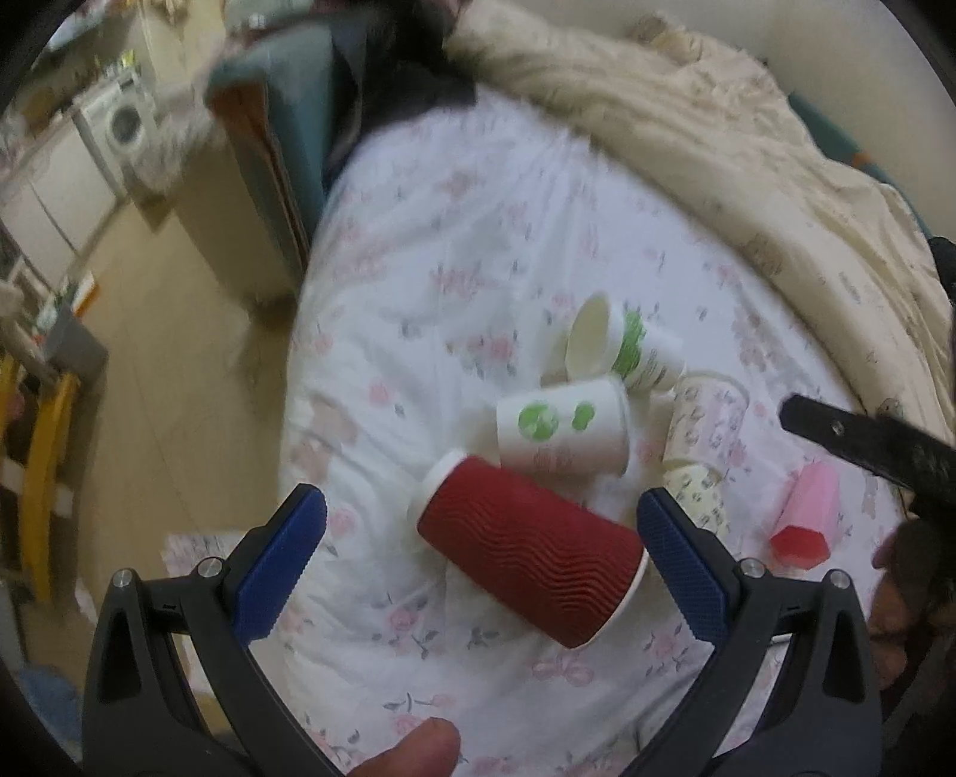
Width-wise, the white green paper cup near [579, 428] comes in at 5.6 cm.
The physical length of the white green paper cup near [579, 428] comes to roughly 8.2 cm.
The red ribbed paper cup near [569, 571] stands 7.8 cm high.
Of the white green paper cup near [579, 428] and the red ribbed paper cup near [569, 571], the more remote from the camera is the white green paper cup.
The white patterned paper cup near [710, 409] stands 6.3 cm high.
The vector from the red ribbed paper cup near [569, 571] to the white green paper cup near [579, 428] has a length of 8.5 cm.
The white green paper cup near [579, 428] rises 6.3 cm from the bed.
